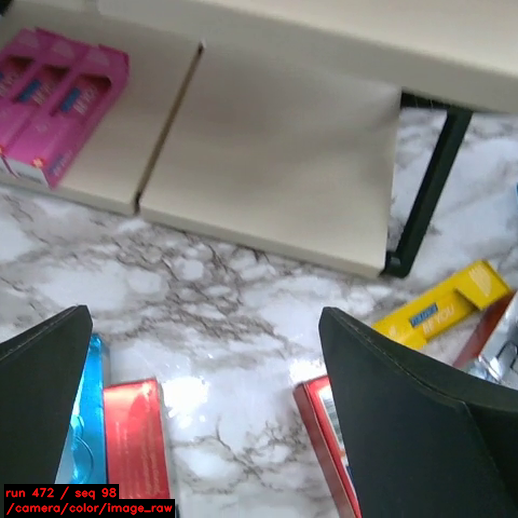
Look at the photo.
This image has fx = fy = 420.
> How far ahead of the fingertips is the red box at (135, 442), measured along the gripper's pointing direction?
1.1 centimeters
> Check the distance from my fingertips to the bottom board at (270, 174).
28.9 centimeters
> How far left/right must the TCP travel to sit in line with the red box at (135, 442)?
5.2 centimeters left
